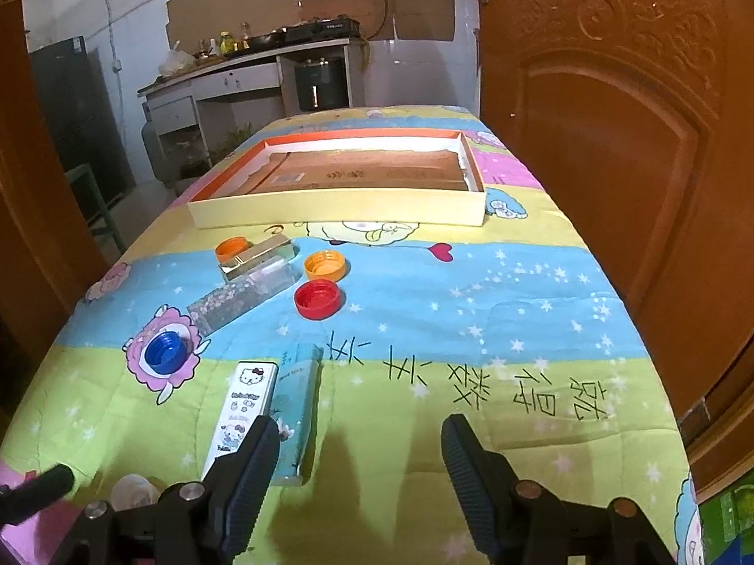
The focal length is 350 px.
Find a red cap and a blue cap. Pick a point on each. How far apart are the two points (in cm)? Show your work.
Red cap: pixel (317, 298), depth ≈ 23.7 cm
Blue cap: pixel (166, 352), depth ≈ 20.8 cm
Gap across the image ≈ 10.8 cm
Depth gap = 23.7 - 20.8 = 2.9 cm
Total distance = √(gap across the image² + depth gap²) = √(10.8² + 2.9²) = 11.2 cm
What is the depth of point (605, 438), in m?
0.150
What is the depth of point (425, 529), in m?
0.134
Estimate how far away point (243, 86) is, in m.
1.320
